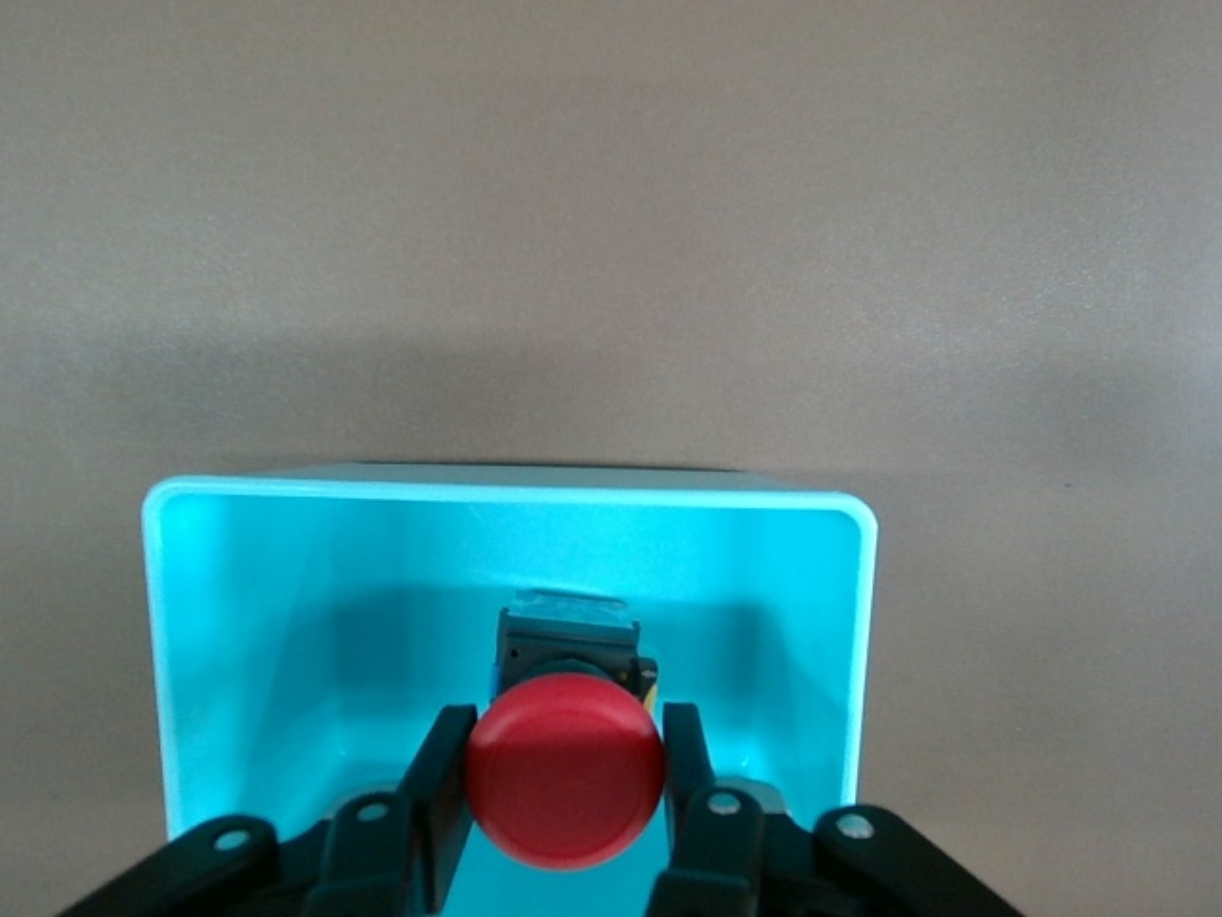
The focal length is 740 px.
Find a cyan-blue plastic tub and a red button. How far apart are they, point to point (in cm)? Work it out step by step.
Cyan-blue plastic tub: at (325, 600), depth ~ 21.3 cm
Red button: at (566, 763), depth ~ 13.8 cm
Gap in the image plane ~ 7.7 cm
Depth gap = 21.3 - 13.8 = 7.5 cm
Straight-line distance = sqrt(gap in the image plane**2 + depth gap**2) = sqrt(7.7**2 + 7.5**2) = 10.7 cm
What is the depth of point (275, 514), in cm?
18.6
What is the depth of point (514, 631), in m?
0.173
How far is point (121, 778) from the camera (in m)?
0.229
